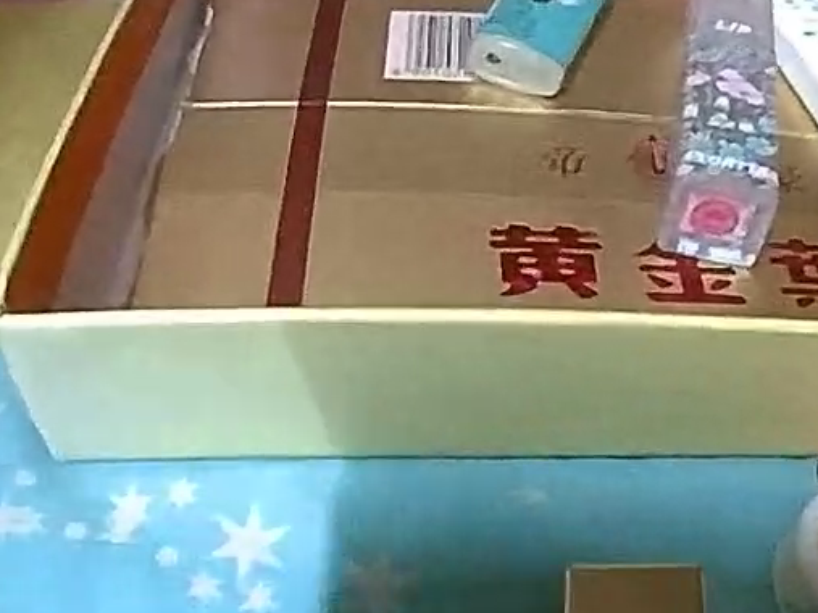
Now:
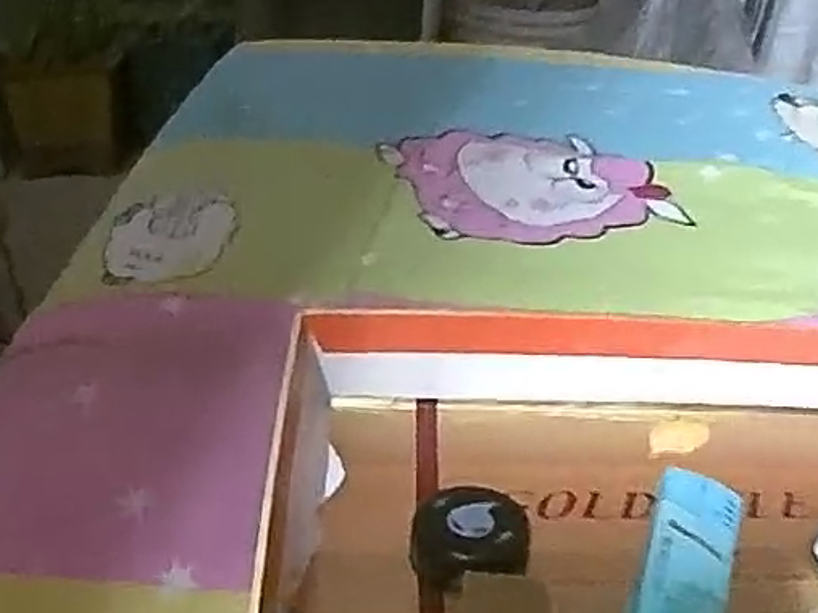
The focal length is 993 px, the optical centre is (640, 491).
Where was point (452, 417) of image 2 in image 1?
out of view
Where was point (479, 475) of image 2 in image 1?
out of view
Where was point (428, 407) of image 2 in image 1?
out of view
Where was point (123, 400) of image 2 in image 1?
out of view
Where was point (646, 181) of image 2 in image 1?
out of view
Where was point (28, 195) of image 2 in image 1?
out of view
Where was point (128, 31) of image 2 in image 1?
out of view
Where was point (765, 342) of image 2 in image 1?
out of view
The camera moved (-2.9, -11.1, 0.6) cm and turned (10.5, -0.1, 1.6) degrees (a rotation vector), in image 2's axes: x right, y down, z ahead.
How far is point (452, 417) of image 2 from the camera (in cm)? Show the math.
Match in image 1: out of view, so can't triangulate
Estimated depth ~ 28.6 cm
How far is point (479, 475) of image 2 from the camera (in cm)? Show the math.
Match in image 1: out of view, so can't triangulate
Estimated depth ~ 27.1 cm
